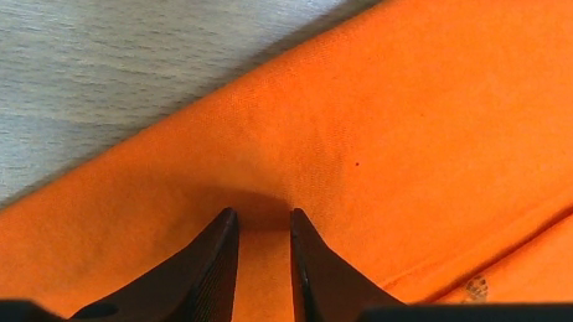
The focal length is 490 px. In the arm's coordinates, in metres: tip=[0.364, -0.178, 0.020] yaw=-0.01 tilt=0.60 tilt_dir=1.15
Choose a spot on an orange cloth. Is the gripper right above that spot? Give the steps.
Orange cloth: at (478, 128)
Going straight down, the gripper lands at: (259, 218)
Error right in the picture ≈ 0.074 m
Error up in the picture ≈ 0.024 m
Picture right, in the arm's axes = (cos(yaw), sin(yaw)) = (cos(-0.01), sin(-0.01)) = (1.000, -0.010)
Picture up, in the arm's axes = (-sin(yaw), cos(yaw)) = (0.010, 1.000)
Move = error right × picture right + error up × picture up = 0.074 × (1.000, -0.010) + 0.024 × (0.010, 1.000) = (0.074, 0.023) m
New position = tip + move = (0.364, -0.178) + (0.074, 0.023) = (0.438, -0.155) m
Distance to move = √(0.074² + 0.023²) = 0.077 m
Lined up (within 0.02 m)? 0.077 ≥ 0.02, so no
